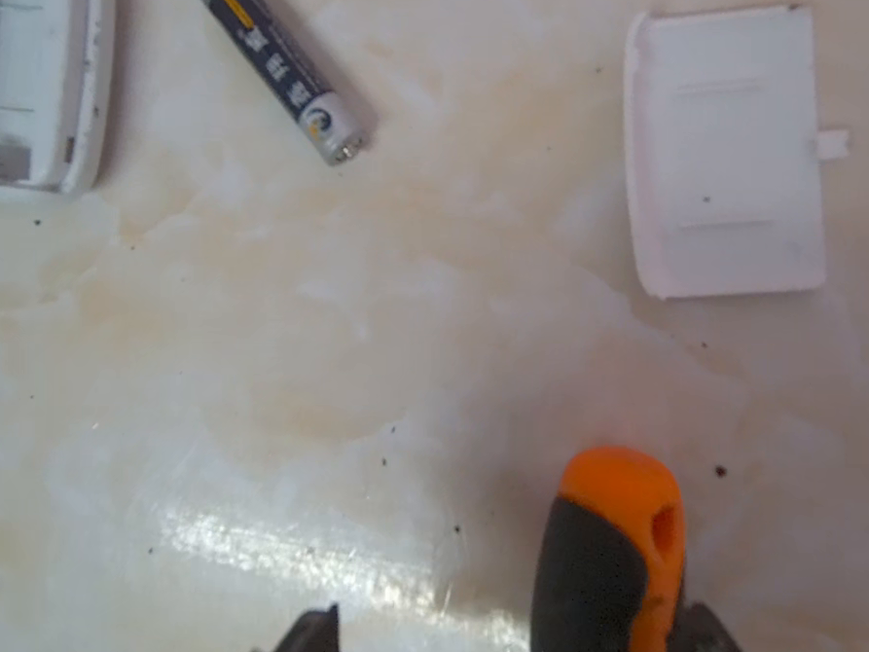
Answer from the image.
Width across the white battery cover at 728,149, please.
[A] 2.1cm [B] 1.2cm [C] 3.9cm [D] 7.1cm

C

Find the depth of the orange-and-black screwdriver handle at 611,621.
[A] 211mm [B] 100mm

B

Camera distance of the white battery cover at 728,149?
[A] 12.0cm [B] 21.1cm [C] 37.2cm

A

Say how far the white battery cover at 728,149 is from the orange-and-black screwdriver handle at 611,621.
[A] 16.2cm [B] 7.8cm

B

